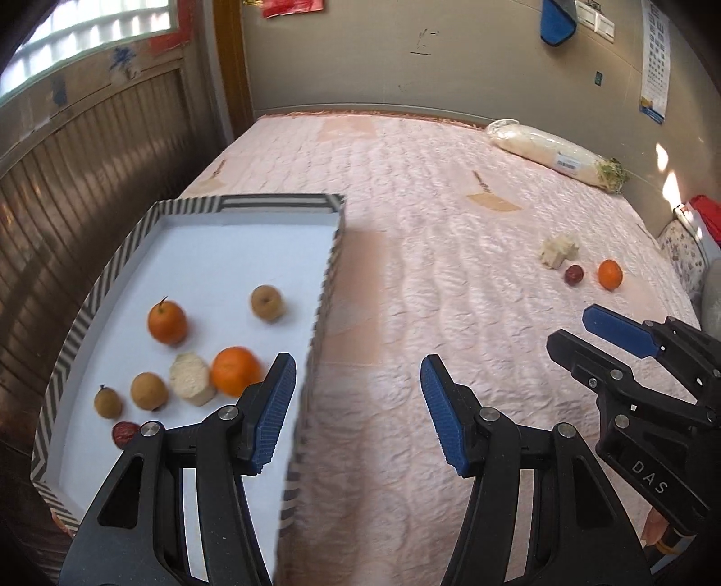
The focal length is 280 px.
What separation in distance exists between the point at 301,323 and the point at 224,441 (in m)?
0.132

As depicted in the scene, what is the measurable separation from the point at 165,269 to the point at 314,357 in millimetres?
190

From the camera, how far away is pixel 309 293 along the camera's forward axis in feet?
0.691

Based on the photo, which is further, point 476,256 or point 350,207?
point 350,207

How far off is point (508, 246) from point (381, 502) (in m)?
0.255

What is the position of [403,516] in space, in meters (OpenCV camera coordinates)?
(0.026, 0.124, 0.117)

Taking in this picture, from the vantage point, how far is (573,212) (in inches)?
12.26

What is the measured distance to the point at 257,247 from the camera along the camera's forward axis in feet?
0.796

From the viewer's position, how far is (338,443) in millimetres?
145

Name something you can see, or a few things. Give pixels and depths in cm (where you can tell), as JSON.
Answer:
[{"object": "striped-rim tray", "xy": [135, 244], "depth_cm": 22.1}, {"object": "pale chunk", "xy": [558, 250], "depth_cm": 22.2}, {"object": "floral pillow", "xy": [682, 253]}, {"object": "wood-panelled wall", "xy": [67, 194]}, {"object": "red date", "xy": [124, 434]}, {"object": "pink quilted bed", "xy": [427, 217], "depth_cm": 27.7}]

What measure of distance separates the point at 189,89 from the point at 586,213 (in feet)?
2.633

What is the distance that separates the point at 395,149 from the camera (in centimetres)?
38.3

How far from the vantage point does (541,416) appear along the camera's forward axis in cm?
14.8

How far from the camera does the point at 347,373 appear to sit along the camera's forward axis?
17.3cm

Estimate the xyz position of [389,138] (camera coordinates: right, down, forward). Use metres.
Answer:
(0.056, -0.264, 0.415)

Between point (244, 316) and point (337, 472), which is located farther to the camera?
point (244, 316)

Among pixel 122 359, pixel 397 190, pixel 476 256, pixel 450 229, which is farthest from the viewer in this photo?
pixel 397 190

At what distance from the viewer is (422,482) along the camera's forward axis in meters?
0.130
